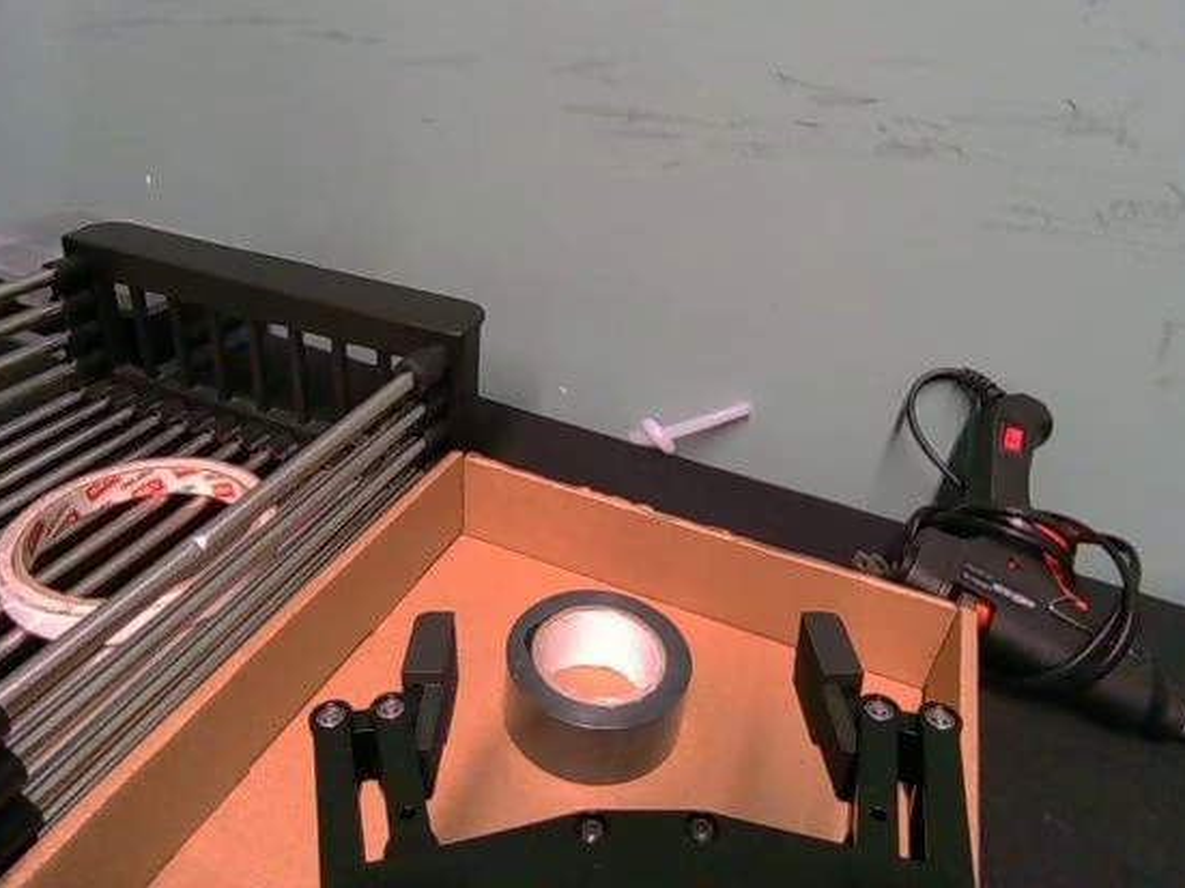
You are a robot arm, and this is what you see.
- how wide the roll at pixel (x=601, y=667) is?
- Best guess: 5.5 centimeters.
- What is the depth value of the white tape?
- Its depth is about 27.4 centimeters.
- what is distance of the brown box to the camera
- 23.9 centimeters, roughly.
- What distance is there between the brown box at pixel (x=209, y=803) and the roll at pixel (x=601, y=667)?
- Roughly 12.9 centimeters.
